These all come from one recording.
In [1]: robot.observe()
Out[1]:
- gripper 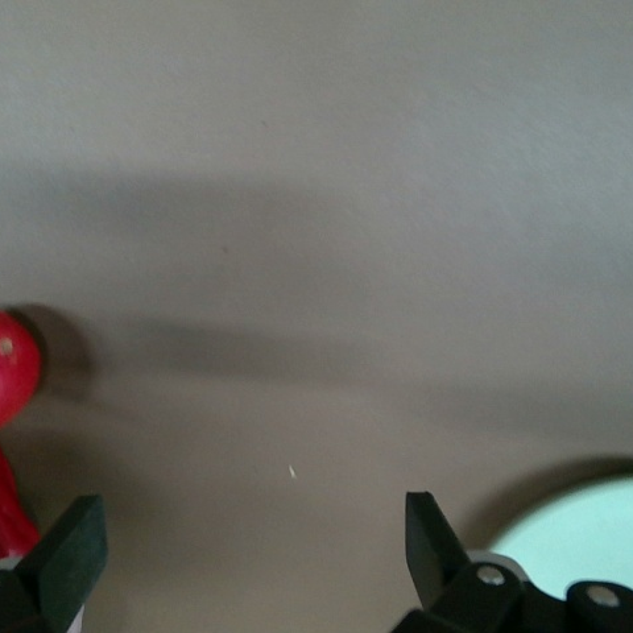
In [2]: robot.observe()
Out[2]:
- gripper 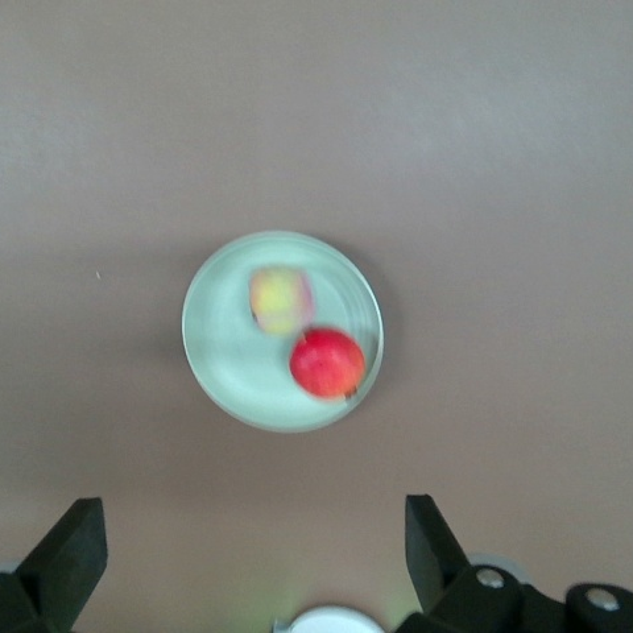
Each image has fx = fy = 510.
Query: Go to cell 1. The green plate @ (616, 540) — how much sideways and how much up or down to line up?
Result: Right by 0.215 m / down by 0.095 m.
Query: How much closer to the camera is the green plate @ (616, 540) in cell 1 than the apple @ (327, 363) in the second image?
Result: 0.198 m.
